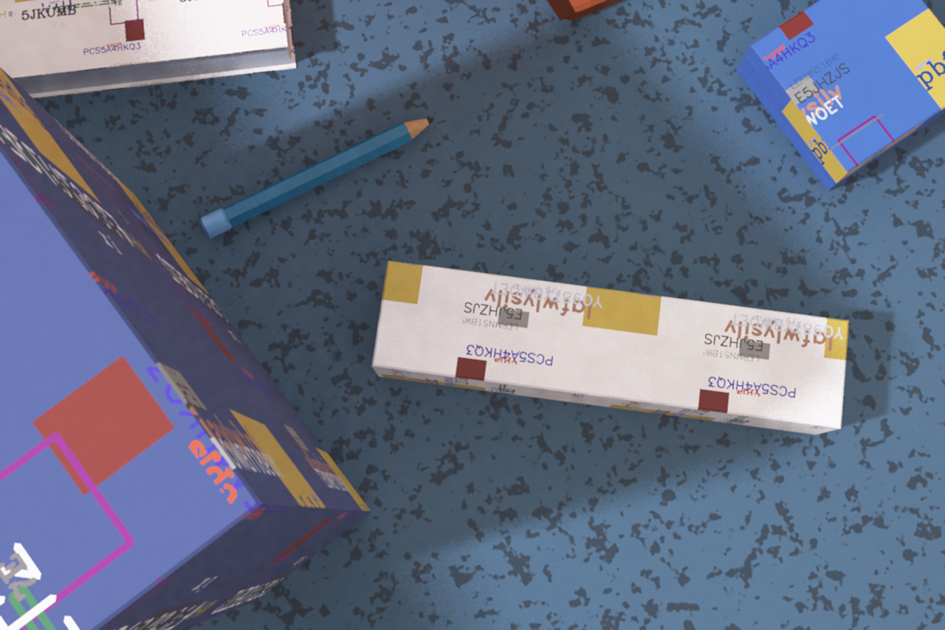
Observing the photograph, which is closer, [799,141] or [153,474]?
[153,474]

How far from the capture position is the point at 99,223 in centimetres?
31.7

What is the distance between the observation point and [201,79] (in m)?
0.522

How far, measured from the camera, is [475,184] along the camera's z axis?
513mm

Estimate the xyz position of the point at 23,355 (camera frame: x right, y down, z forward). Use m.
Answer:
(-0.097, 0.009, 0.243)

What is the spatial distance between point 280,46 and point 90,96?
0.314ft

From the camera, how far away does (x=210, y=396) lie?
27.9 centimetres

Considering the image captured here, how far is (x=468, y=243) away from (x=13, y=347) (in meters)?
0.284

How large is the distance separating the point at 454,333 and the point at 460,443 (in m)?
0.056

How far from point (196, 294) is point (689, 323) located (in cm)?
19.9

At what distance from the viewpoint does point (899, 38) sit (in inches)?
19.45

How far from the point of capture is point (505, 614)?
1.572 feet

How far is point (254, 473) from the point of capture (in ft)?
0.842

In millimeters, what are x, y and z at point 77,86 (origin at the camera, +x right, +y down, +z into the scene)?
(-181, -105, 518)

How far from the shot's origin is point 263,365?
0.498 meters

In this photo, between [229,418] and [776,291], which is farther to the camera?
[776,291]

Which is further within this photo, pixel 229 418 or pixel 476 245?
pixel 476 245

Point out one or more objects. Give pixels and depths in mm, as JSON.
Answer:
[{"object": "pencil", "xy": [311, 177], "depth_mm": 504}]
